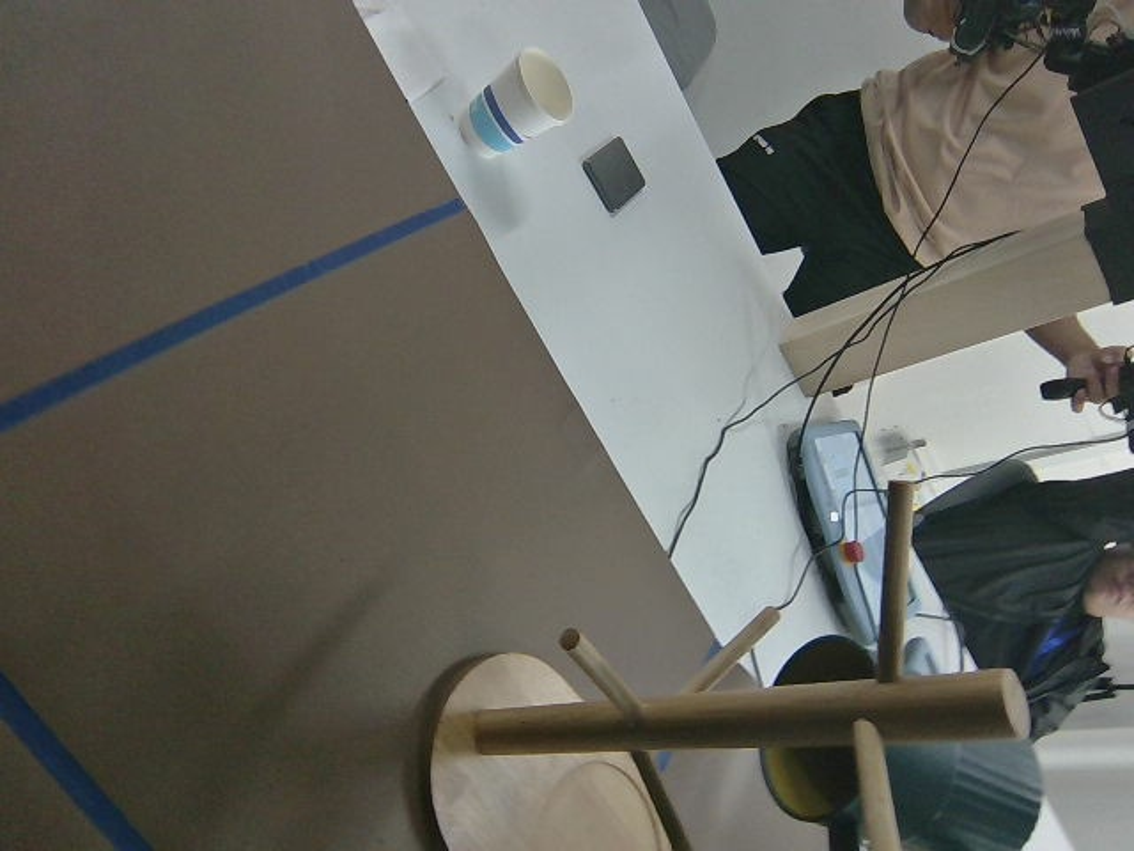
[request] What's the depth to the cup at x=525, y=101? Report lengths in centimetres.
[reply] Approx. 75.0 cm.
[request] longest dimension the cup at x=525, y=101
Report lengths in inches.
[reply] Approx. 4.2 in.
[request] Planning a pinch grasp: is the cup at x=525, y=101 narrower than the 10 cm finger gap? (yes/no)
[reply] Yes.
